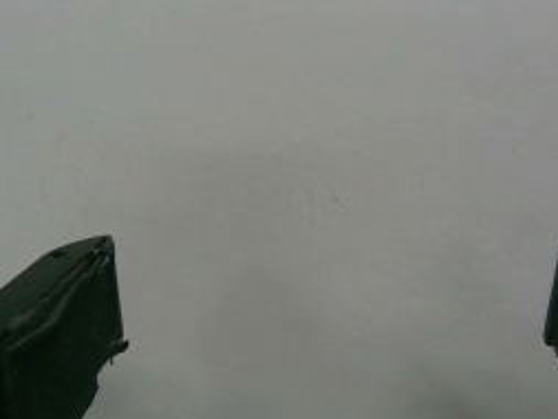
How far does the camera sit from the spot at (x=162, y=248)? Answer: 145 mm
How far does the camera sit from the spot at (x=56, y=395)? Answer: 69 mm
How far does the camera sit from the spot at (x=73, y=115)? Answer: 176 mm
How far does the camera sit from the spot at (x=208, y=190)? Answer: 158 mm
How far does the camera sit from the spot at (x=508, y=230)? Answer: 151 mm
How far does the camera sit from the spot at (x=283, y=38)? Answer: 203 mm
